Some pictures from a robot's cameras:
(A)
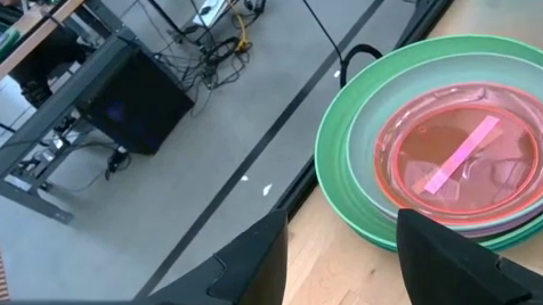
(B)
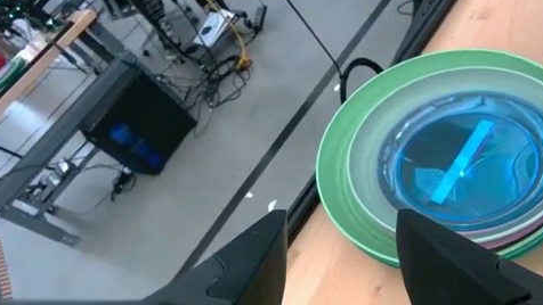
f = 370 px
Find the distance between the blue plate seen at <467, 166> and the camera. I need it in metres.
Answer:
0.32
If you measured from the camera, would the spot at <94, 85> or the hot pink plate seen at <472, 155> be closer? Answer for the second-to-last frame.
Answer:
hot pink plate seen at <472, 155>
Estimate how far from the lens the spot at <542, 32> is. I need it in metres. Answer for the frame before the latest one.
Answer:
0.41
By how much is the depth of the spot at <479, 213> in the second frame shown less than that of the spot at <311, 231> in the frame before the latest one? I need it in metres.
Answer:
0.13
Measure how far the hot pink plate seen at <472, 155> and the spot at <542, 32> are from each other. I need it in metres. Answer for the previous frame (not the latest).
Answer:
0.22
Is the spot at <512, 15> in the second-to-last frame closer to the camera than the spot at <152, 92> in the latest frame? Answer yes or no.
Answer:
Yes.
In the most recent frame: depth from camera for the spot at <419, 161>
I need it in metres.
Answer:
0.35
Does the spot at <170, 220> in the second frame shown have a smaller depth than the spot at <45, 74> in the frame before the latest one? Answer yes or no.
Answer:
Yes.
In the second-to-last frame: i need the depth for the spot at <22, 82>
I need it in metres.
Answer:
2.42
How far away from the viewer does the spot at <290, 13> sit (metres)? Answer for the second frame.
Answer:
2.76
